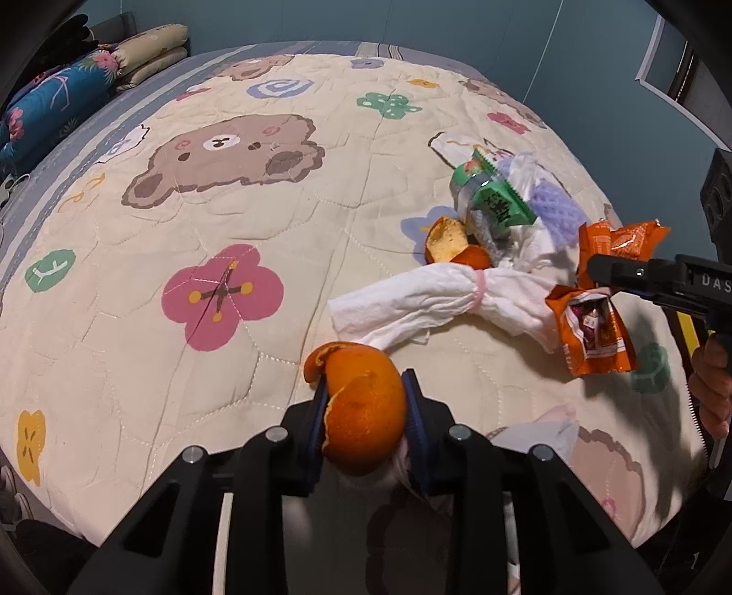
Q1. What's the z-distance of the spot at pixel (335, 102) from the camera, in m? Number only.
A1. 0.325

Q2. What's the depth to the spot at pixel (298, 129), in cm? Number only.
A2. 27.9

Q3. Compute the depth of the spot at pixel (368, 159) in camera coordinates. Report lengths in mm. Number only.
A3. 258

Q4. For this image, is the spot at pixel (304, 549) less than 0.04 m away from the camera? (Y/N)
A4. N

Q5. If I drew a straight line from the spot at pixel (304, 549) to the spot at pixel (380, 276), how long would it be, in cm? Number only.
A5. 16.8

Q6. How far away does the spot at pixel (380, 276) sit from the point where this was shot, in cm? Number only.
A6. 18.8

